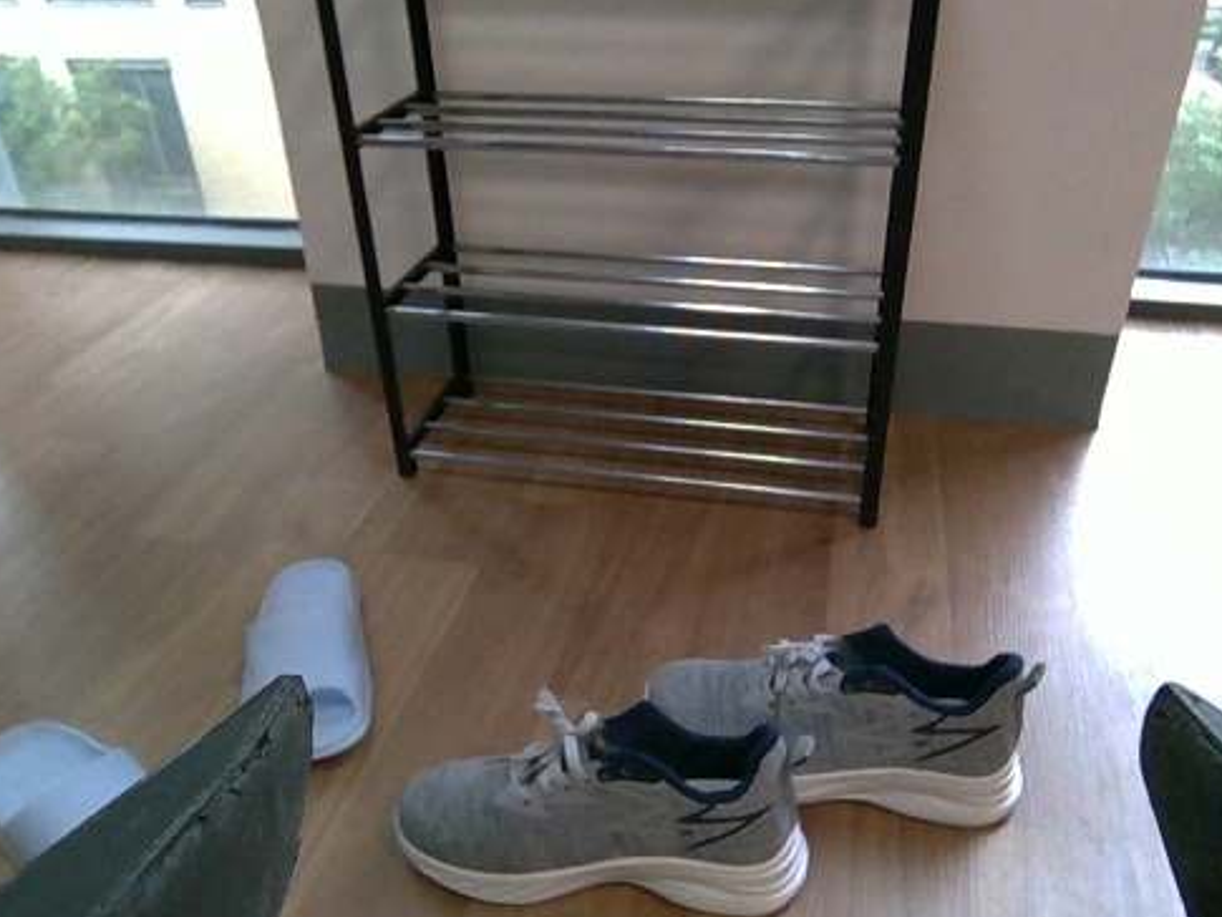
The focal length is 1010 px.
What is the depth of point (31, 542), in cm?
98.2
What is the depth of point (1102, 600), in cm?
89.1
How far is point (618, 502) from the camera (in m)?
1.026
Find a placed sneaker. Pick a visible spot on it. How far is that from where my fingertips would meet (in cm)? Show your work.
Where the fingertips would meet: at (724, 711), depth ≈ 10.0 cm
Placed sneaker: at (915, 736), depth ≈ 68.9 cm
Forward = object depth − fingertip depth = 68.9 − 10.0 = 58.9 cm
Right of the fingertips ≈ 17.8 cm
Down from the fingertips ≈ 15.1 cm
Straight-line distance = √(forward² + right² + down²) = √(58.9² + 17.8² + 15.1²) = 63.4 cm
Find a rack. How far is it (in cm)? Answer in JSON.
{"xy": [474, 303], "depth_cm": 121.2}
